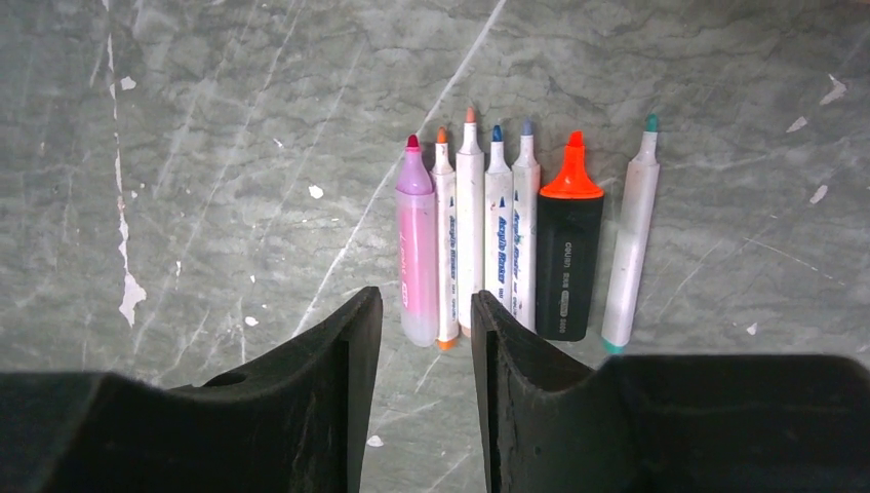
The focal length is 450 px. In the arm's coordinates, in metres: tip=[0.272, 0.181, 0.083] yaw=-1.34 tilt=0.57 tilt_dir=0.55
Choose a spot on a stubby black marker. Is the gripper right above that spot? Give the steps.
Stubby black marker: at (571, 195)
Going straight down, the gripper lands at: (459, 238)
Error right in the image ≈ 0.049 m
Error up in the image ≈ 0.024 m
Image right, in the arm's axes = (cos(yaw), sin(yaw)) = (cos(-1.34), sin(-1.34)) = (0.229, -0.973)
Image up, in the arm's axes = (-sin(yaw), cos(yaw)) = (0.973, 0.229)
Move = error right * image right + error up * image up = 0.049 * (0.229, -0.973) + 0.024 * (0.973, 0.229) = (0.035, -0.042) m
Target = tip + move = (0.272, 0.181) + (0.035, -0.042) = (0.307, 0.139) m
Distance to move = sqrt(0.035^2 + (-0.042)^2) = 0.055 m
Lined up (within 0.02 m)? 0.055 >= 0.02, so no
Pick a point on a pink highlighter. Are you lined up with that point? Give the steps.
Pink highlighter: at (414, 190)
Going straight down, the gripper lands at: (459, 238)
Error right in the image ≈ -0.019 m
Error up in the image ≈ 0.024 m
Image right, in the arm's axes = (cos(yaw), sin(yaw)) = (cos(-1.34), sin(-1.34)) = (0.229, -0.973)
Image up, in the arm's axes = (-sin(yaw), cos(yaw)) = (0.973, 0.229)
Move = error right * image right + error up * image up = -0.019 * (0.229, -0.973) + 0.024 * (0.973, 0.229) = (0.019, 0.024) m
Target = tip + move = (0.272, 0.181) + (0.019, 0.024) = (0.291, 0.205) m
Distance to move = sqrt(0.019^2 + 0.024^2) = 0.031 m
Lined up (within 0.02 m)? 0.031 >= 0.02, so no
